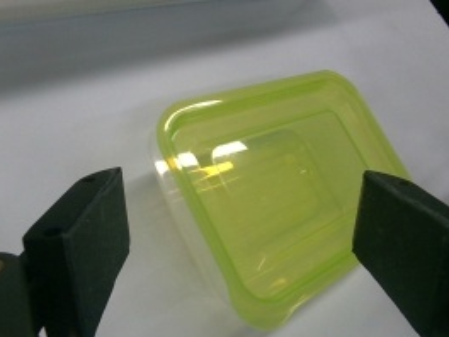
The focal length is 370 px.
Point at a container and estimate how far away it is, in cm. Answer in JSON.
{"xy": [269, 147], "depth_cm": 26.1}
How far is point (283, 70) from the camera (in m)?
0.296
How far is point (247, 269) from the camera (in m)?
0.218
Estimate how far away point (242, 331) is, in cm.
20.4
